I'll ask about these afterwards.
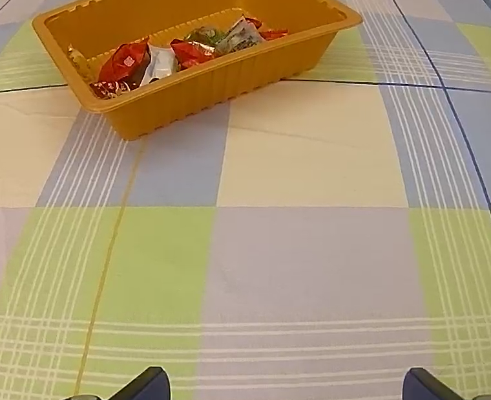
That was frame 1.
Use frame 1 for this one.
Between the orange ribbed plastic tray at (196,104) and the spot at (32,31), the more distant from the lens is the spot at (32,31).
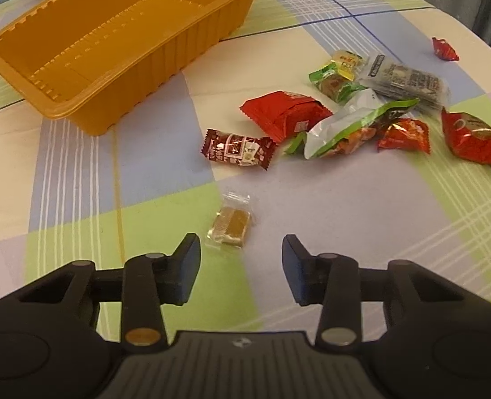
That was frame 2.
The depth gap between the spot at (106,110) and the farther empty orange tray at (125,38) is 93 mm.
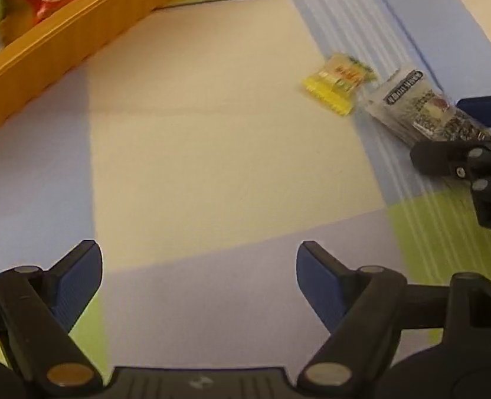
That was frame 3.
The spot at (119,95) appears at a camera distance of 242 mm.
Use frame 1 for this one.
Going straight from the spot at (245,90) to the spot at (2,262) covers 266 mm.
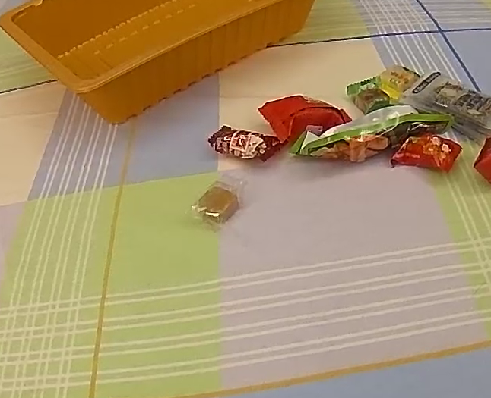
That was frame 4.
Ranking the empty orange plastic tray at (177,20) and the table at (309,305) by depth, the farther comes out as the empty orange plastic tray.
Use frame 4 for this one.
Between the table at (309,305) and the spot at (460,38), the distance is 350 mm.
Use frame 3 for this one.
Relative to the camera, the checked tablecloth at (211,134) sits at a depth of 236 mm.
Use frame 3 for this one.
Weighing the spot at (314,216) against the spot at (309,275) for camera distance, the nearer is the spot at (309,275).
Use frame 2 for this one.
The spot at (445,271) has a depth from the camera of 187 mm.
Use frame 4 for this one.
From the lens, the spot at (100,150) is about 446 mm away.
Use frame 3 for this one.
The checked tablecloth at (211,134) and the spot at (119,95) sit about 60 mm from each other.
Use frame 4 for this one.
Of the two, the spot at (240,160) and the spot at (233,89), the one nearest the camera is the spot at (240,160).
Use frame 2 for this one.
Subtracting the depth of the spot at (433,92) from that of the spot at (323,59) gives 60 mm.
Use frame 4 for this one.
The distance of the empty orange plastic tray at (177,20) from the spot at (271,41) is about 120 mm.
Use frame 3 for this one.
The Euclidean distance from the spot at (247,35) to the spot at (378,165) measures 119 mm.
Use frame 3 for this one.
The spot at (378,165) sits 235 mm from the camera.
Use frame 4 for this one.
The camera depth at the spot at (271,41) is 529 mm.
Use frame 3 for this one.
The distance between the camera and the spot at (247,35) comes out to 271 mm.
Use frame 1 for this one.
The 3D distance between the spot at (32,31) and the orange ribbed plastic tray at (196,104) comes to 318 mm.
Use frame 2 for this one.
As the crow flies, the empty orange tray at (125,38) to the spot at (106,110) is 149 mm.
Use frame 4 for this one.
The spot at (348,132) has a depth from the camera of 378 mm.
